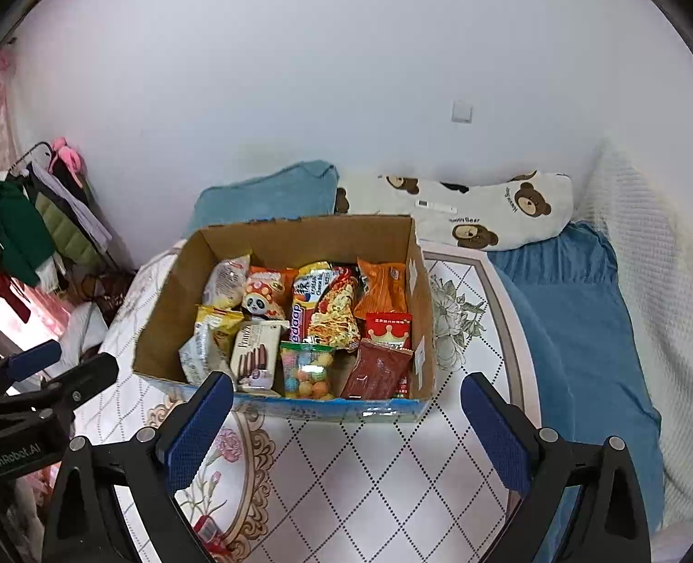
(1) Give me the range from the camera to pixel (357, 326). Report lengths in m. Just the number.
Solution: 0.35
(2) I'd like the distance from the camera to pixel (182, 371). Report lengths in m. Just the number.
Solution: 0.34
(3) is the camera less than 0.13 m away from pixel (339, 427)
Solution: no
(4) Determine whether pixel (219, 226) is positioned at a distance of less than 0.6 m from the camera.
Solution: yes
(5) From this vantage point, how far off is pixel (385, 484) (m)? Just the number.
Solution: 0.25
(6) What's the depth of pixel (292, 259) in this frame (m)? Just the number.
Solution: 0.43
